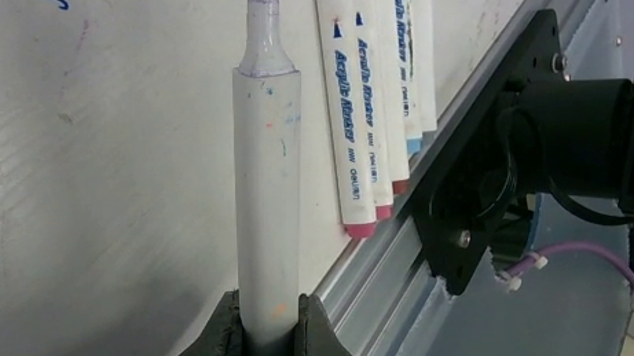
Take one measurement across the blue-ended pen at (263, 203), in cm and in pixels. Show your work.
Actual span: about 1.2 cm
Endpoints: (237, 203), (299, 203)
Span in pixels = 299 - 237 = 62 px
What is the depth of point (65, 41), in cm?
12.3
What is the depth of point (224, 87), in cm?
16.1
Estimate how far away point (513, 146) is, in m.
0.28
